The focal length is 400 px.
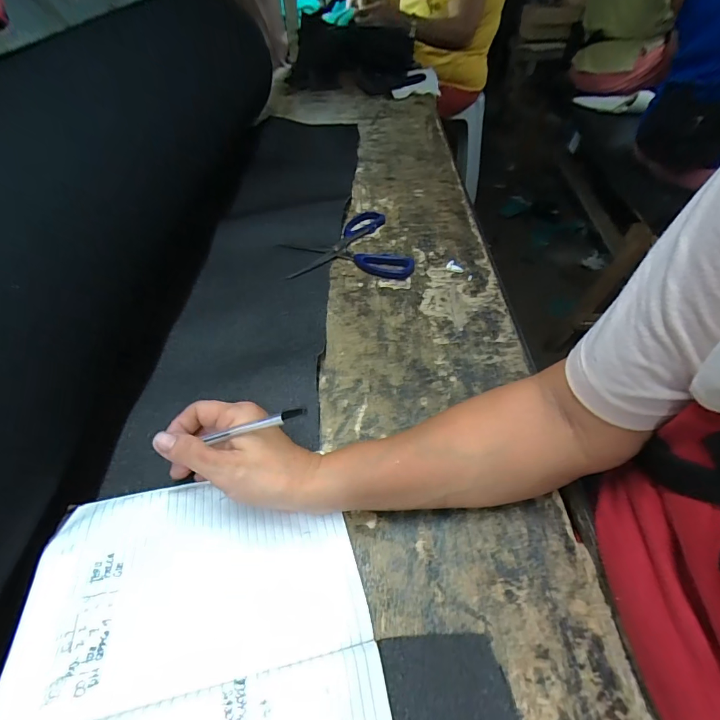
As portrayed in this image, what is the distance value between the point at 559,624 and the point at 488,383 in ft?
0.657

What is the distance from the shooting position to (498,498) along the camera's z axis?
296mm

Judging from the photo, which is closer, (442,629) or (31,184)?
(442,629)

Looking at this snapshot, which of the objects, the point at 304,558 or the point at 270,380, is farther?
the point at 270,380

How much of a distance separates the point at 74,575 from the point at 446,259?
1.615 ft

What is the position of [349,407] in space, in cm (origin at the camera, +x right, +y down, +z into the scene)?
(-1.0, 4.5, 38.1)

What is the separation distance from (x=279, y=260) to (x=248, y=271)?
0.142 feet

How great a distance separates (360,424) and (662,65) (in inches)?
75.41

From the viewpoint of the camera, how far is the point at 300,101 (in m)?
1.001

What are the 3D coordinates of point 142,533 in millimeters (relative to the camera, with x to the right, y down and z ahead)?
(-154, 123, 283)

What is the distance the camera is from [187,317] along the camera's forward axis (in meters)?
0.476

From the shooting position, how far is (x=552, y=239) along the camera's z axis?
1.852 meters

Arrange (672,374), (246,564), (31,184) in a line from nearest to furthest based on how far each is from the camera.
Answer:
(672,374), (246,564), (31,184)

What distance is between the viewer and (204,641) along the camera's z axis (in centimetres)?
23.9

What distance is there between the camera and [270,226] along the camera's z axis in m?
0.587

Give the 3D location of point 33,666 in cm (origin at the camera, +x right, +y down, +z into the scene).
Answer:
(-17.5, 16.4, 21.5)

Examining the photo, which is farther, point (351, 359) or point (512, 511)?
point (351, 359)

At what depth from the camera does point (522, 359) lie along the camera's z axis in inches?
16.31

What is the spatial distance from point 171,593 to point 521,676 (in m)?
0.224

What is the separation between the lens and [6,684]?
8.16 inches

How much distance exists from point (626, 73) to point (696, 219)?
180.4 centimetres

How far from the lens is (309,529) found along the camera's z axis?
0.973 feet

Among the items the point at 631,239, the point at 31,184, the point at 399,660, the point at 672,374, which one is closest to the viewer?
the point at 672,374
